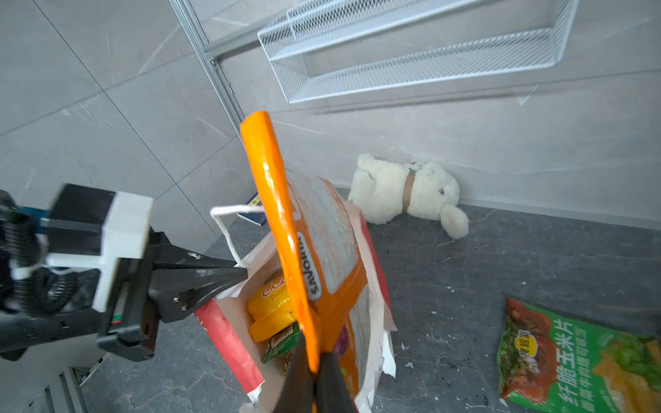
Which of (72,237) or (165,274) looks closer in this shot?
(72,237)

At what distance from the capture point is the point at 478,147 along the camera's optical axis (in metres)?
0.472

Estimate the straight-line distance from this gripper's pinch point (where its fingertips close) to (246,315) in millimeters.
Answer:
237

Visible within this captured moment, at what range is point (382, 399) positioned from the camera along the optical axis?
0.331 m

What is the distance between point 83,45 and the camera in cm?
50.5

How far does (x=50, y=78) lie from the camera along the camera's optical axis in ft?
1.551

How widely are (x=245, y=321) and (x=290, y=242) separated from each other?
267mm

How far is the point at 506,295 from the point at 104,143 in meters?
0.878

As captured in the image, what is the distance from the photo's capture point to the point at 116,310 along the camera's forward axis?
17.8 centimetres

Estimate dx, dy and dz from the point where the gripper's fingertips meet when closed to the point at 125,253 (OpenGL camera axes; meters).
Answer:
(-0.122, 0.022, -0.054)

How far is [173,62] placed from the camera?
64.5 cm

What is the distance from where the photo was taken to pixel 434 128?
0.496 meters

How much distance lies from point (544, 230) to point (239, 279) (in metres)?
0.540

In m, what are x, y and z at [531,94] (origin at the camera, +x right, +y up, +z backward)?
(0.356, 0.174, -0.381)

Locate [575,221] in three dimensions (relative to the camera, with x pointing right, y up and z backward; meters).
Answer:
(0.476, -0.025, -0.424)

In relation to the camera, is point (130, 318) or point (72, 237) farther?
point (130, 318)

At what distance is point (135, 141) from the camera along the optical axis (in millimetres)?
596

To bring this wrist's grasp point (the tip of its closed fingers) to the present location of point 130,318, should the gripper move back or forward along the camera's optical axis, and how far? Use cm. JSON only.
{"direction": "forward", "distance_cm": 8.0}

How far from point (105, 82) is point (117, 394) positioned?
2.088 ft

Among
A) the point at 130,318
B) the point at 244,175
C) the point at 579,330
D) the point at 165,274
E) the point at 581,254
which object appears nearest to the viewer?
the point at 130,318

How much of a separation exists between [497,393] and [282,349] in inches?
11.28

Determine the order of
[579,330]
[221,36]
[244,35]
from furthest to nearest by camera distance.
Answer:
[221,36], [244,35], [579,330]

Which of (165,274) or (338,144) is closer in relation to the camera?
(165,274)

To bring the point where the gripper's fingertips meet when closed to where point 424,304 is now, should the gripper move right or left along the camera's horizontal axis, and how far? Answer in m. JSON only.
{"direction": "right", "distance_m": 0.189}

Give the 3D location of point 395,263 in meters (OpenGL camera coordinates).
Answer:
(0.162, -0.110, -0.474)

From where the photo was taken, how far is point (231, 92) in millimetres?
762

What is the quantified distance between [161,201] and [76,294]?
1.755 feet
